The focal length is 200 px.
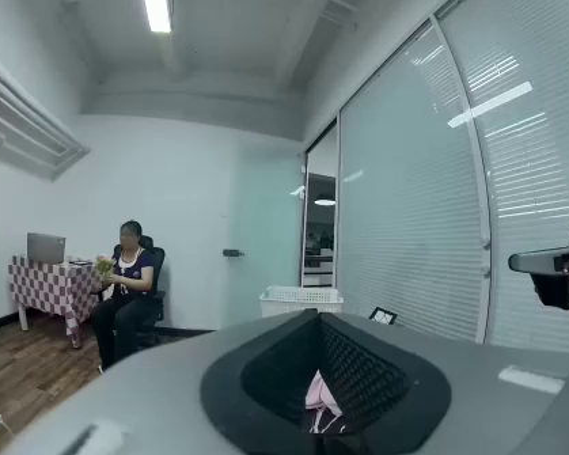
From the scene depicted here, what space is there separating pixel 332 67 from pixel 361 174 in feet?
5.165

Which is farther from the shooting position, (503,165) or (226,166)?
(226,166)

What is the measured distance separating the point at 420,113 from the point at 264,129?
2.169 metres

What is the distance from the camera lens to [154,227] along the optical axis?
221.4 cm

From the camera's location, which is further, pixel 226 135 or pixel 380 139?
pixel 226 135

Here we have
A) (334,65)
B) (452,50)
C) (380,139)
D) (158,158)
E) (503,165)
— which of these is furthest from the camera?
(158,158)

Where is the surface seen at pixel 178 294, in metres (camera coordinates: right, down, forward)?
(-1.219, 0.763, 2.237)

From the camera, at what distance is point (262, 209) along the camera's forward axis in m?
2.478

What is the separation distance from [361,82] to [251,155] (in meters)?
1.567

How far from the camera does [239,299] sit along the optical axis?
2375 millimetres

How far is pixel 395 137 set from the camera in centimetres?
101.2

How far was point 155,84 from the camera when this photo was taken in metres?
2.325

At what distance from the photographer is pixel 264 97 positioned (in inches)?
105.29

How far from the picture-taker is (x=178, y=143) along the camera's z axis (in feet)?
7.568

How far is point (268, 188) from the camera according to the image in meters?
2.507

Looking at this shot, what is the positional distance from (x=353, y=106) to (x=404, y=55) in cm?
61.2

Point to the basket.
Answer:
(300, 300)

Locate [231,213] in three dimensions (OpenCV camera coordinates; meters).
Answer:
(-0.622, -0.155, 2.404)
